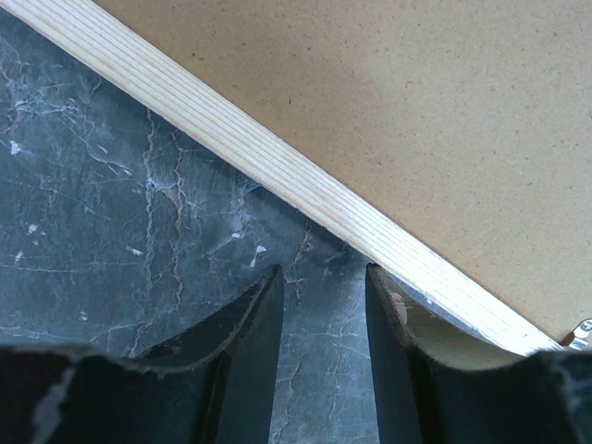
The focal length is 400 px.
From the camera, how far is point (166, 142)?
0.138 m

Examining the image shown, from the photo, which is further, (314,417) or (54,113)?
(314,417)

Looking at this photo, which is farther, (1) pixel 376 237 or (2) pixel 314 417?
(2) pixel 314 417

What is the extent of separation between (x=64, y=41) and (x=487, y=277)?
160mm

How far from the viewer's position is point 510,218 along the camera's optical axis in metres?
0.148

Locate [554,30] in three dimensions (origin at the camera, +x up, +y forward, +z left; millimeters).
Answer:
(68, 134, -92)

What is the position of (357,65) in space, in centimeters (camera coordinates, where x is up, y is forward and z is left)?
(5.2, 13.1, -2.0)

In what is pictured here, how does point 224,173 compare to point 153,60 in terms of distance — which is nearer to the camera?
point 153,60

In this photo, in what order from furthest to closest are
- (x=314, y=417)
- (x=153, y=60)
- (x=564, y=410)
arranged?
(x=314, y=417) > (x=153, y=60) > (x=564, y=410)

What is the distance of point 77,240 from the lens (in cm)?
14.1

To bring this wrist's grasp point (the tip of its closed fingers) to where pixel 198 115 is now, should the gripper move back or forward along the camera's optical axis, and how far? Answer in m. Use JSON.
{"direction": "back", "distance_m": 0.030}

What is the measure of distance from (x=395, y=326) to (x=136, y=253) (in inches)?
3.86

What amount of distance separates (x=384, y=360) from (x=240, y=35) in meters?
0.103

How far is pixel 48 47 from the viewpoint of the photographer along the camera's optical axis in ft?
0.418

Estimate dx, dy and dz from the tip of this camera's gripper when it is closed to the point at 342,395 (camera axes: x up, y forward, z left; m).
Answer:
(-0.055, 0.021, -0.010)

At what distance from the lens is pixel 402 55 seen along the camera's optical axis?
131 mm

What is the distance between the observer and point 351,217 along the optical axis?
0.133m

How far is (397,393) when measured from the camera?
7.8 centimetres

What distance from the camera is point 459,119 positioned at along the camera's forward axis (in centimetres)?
13.8

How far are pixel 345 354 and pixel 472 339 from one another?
0.308 feet

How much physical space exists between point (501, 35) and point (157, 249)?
0.465ft

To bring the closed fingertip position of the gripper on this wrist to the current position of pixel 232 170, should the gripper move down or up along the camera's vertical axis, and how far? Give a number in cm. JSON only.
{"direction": "up", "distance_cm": 3.7}

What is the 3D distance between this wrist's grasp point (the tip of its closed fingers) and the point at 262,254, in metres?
0.024

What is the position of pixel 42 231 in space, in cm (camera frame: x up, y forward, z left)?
(-0.3, 13.9, 8.4)

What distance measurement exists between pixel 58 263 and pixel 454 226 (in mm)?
141

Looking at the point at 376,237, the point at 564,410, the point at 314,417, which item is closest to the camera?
the point at 564,410

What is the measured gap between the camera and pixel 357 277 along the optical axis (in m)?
0.158
